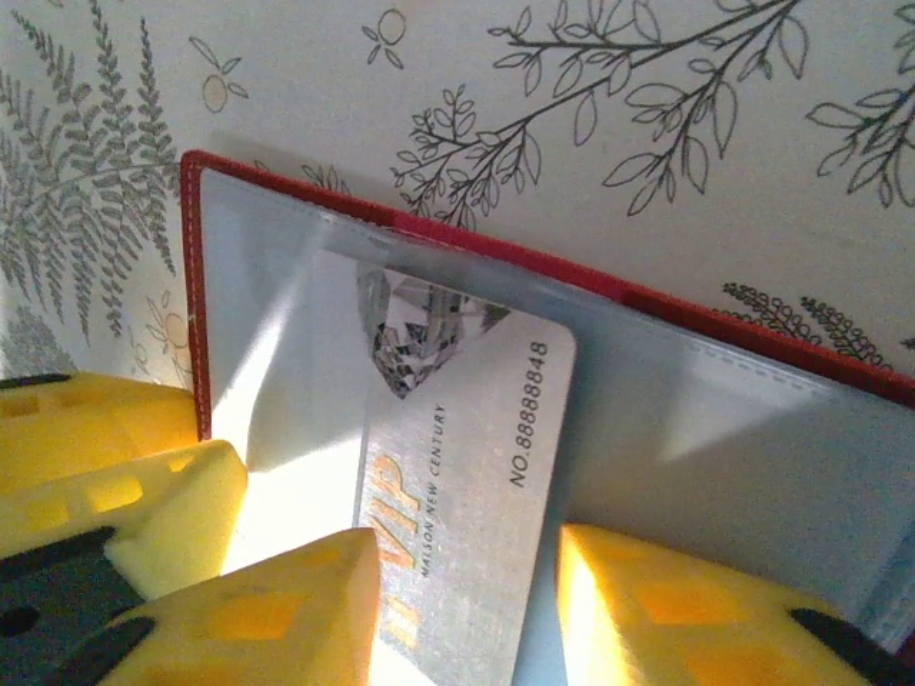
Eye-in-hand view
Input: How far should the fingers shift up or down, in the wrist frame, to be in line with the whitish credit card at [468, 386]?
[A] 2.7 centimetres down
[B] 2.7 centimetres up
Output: [B] 2.7 centimetres up
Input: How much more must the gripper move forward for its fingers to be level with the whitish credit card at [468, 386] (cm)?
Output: 0.9 centimetres
